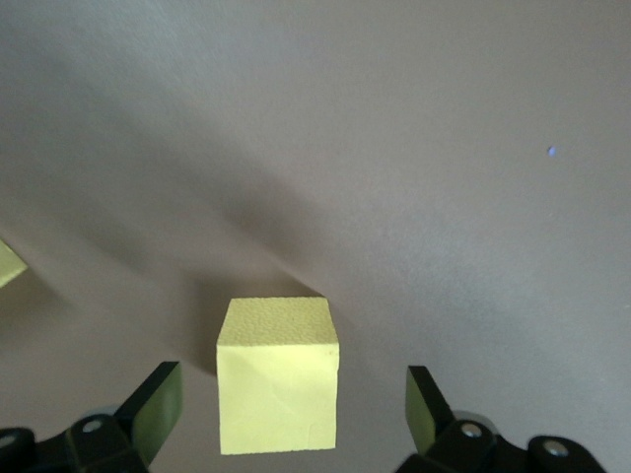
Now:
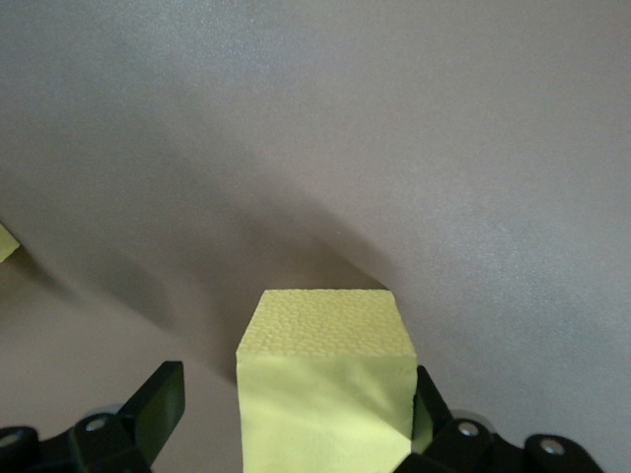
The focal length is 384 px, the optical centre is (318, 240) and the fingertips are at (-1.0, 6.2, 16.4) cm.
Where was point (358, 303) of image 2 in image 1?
[301, 307]
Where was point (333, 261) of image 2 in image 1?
[281, 272]
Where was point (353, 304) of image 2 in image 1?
[298, 308]
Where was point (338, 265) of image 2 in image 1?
[285, 276]
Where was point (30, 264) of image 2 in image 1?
[33, 282]
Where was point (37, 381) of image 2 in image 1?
[33, 385]
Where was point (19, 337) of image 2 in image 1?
[18, 345]
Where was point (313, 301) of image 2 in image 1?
[268, 306]
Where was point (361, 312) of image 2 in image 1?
[303, 315]
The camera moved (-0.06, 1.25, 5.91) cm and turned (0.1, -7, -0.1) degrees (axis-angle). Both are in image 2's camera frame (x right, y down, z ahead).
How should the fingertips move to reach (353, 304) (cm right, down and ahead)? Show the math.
Same point in image 1: (298, 308)
Lens distortion: small
Without the rotation = (298, 308) rotated by (-0.1, 7, 0.1) degrees = (345, 309)
Parallax in x = 345 − 353 = -8 px, too small to triangulate
Depth ≈ 16.2 cm
Right of the camera = (x − centre x) × depth ÷ focal length = (353 − 318) × 16.2 ÷ 384 = 1.5 cm
Down from the camera = (y − centre y) × depth ÷ focal length = (304 − 240) × 16.2 ÷ 384 = 2.7 cm
From the fingertips = (right, down, depth) − fingertips = (1.5, 2.7, 16.2) − (-1.0, 6.2, 16.4) = (2.5, -3.5, -0.2) cm
Would the fingertips close on that exact spot? no
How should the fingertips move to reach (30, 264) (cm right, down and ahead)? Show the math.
Same point in image 1: (33, 282)
Lens distortion: small
Without the rotation = (33, 282) rotated by (-0.1, 7, 0.1) degrees = (100, 279)
Parallax in x = 100 − 30 = 70 px
Pixels from centre = 100 − 318 = -218 px
Depth = (focal length × move right − pixels from centre × move ahead) ÷ parallax = (384 × (-0.06) − (-218) × 5.91) ÷ 70 = (-23.04 − (-1288.38)) ÷ 70 = 1265.34 ÷ 70 = 18.1 cm
Right of the camera ≈ -13.8 cm
Down from the camera ≈ 1.1 cm
From the fingertips = (right, down, depth) − fingertips = (-13.8, 1.1, 18.1) − (-1.0, 6.2, 16.4) = (-12.8, -5.1, 1.7) cm
Would the fingertips close on that exact spot? no
